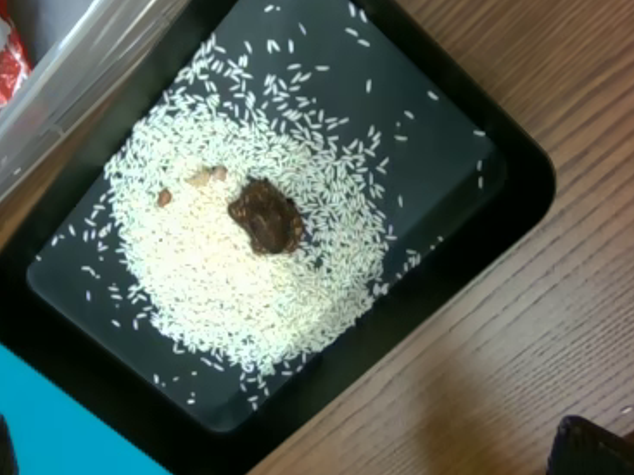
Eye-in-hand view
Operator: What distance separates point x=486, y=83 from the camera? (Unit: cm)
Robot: 29.1
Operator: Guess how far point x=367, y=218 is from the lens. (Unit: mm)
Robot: 314
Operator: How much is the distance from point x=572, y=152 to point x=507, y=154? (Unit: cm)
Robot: 3.5
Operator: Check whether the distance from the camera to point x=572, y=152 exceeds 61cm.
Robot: no
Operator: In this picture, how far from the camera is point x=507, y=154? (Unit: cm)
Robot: 29.9
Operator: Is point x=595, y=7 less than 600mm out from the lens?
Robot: yes
